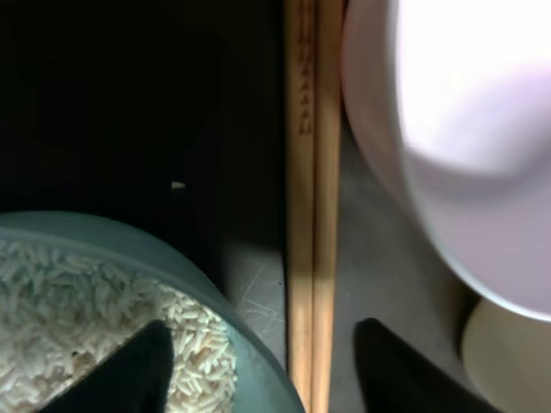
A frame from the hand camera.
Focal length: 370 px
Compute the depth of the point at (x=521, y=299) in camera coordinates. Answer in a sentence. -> Along the camera's viewing axis, the point at (x=521, y=299) is 0.080 m out.
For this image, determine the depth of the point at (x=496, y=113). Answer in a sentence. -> The image puts the point at (x=496, y=113) at a depth of 0.114 m.
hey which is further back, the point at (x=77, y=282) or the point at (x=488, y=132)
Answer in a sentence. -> Between the point at (x=77, y=282) and the point at (x=488, y=132), the greater distance from the camera belongs to the point at (x=488, y=132).
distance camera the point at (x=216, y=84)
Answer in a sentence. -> The point at (x=216, y=84) appears at a camera distance of 0.095 m.
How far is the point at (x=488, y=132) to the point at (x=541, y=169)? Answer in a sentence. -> A straight line from the point at (x=488, y=132) to the point at (x=541, y=169) would be 0.025 m long.
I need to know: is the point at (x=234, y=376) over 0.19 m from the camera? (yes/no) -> no
